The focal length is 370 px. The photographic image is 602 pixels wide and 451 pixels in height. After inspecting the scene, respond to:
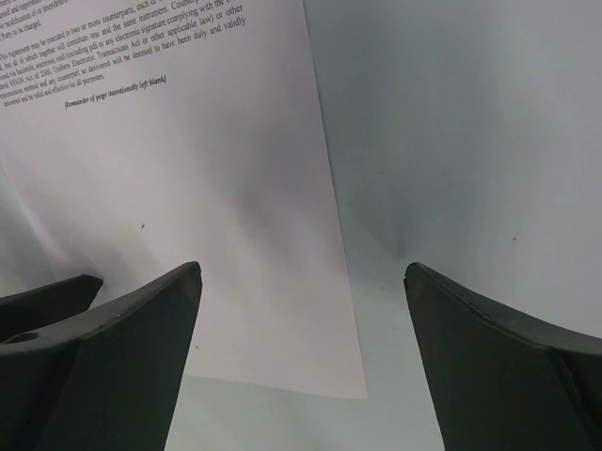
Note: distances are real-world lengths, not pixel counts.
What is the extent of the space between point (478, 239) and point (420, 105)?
0.06 metres

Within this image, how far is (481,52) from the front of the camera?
4.75 inches

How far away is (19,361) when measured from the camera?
5.6 centimetres

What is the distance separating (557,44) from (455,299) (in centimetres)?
8.6

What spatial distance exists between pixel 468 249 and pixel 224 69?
124mm

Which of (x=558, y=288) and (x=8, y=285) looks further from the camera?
(x=8, y=285)

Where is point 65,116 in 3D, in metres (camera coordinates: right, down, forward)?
(-0.128, -0.059, 0.194)

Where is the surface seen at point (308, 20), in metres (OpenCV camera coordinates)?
(0.001, -0.077, 0.135)

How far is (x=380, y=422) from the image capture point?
19.7cm

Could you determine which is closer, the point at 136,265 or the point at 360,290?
the point at 360,290

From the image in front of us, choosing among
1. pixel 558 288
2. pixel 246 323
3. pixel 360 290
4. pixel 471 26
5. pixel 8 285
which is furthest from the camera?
pixel 8 285

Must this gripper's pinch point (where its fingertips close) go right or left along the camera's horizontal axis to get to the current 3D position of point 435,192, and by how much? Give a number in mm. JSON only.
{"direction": "right", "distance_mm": 52}

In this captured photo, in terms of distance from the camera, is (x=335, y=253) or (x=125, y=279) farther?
(x=125, y=279)

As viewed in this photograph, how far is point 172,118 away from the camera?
0.17m

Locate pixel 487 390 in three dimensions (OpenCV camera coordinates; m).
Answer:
(0.041, 0.037, 0.082)

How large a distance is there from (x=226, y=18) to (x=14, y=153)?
0.17m

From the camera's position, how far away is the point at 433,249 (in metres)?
0.15

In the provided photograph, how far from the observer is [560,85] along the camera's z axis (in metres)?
0.12

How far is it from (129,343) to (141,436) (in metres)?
0.03

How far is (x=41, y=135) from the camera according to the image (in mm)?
204

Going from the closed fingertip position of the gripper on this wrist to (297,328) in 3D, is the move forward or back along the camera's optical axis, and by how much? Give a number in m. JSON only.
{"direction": "forward", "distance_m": 0.042}

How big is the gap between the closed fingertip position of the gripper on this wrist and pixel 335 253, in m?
0.02

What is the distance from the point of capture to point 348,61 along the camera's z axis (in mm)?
136

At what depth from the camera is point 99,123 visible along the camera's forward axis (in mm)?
187

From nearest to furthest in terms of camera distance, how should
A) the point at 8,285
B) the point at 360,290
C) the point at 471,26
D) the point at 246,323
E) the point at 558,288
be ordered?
the point at 471,26 < the point at 558,288 < the point at 360,290 < the point at 246,323 < the point at 8,285

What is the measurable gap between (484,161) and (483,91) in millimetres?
24

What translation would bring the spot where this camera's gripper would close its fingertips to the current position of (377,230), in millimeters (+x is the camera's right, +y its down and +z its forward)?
(32, -16, 7)
